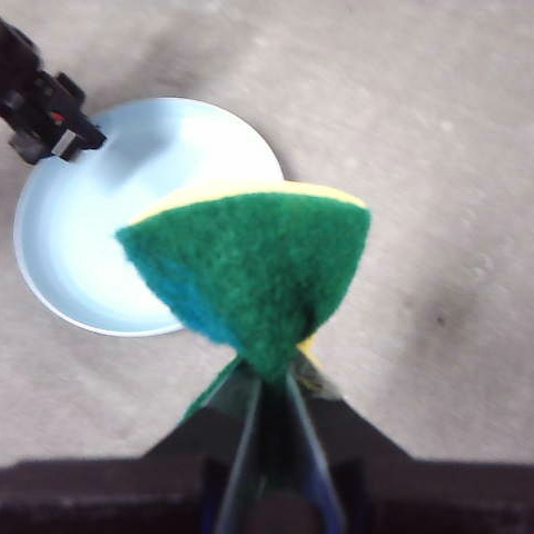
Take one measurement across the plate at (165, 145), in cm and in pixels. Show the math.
Actual span ≈ 19.9 cm
Edge pixels: (61, 316), (206, 104)
Span in pixels = sqrt((206 - 61)^2 + (316 - 104)^2) = 257 px
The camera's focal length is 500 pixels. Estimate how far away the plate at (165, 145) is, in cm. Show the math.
Distance from the camera = focal length * actual span / span in pixels = 500 * 19.9 / 257 = 38.7 cm
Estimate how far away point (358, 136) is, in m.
0.416
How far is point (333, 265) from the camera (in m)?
0.119
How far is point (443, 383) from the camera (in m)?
0.333
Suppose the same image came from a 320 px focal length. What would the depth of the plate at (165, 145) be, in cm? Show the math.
Distance from the camera = focal length * actual span / span in pixels = 320 * 19.9 / 257 = 24.8 cm
